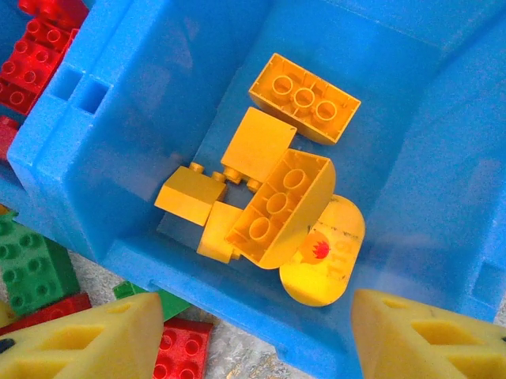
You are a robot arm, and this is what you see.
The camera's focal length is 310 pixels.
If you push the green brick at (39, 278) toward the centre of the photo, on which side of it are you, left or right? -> left
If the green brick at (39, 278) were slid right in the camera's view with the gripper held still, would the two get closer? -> yes
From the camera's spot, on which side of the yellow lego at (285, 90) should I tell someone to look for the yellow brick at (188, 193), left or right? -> left
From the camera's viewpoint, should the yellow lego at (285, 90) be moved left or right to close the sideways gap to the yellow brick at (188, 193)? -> left
